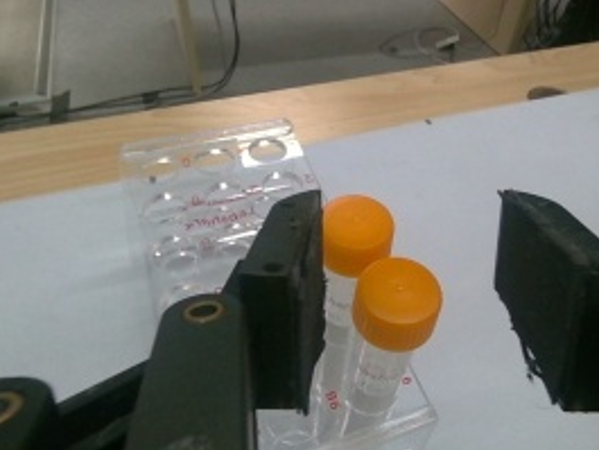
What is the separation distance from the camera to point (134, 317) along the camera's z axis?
0.251m

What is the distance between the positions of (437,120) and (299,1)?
6.361 feet

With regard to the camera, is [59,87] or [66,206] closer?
[66,206]

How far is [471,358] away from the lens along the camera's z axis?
0.231 meters

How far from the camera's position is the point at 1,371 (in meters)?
0.234

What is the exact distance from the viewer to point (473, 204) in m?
0.303

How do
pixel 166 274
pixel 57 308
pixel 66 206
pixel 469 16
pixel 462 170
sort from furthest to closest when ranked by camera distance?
pixel 469 16 > pixel 462 170 > pixel 66 206 > pixel 57 308 > pixel 166 274

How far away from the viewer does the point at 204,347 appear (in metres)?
0.067

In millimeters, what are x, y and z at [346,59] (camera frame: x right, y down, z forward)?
(175, -593, 1753)

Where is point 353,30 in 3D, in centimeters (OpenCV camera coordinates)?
(21.8, -76.4, 191.3)

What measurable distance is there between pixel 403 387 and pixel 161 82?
1640mm

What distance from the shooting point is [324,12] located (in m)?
2.021

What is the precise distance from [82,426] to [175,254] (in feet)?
0.408

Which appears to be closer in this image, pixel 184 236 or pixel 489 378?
pixel 184 236

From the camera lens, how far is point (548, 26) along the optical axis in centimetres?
162.1

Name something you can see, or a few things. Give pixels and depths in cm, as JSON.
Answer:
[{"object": "small tube rack", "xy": [222, 195], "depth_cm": 21.0}]

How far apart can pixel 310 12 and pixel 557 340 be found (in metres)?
2.136

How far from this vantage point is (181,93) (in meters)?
1.593
